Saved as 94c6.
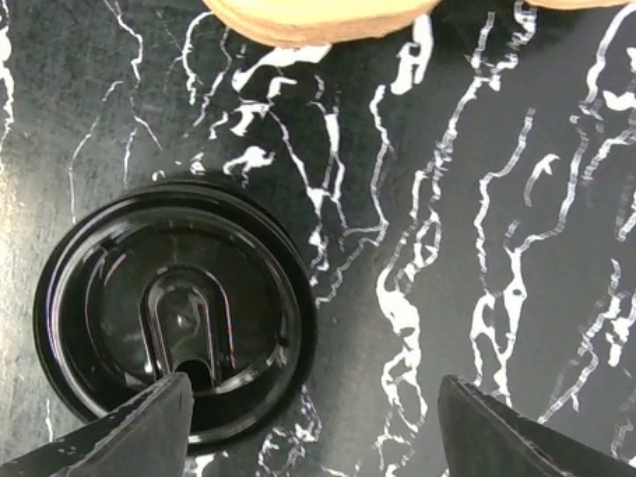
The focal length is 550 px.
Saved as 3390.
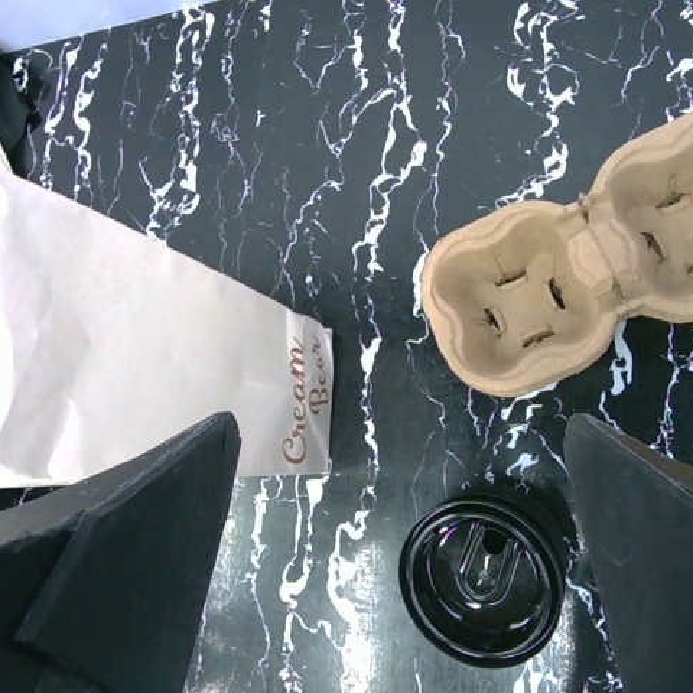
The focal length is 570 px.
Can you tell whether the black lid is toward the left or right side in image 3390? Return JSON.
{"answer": "right"}
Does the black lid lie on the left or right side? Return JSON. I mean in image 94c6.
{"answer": "left"}
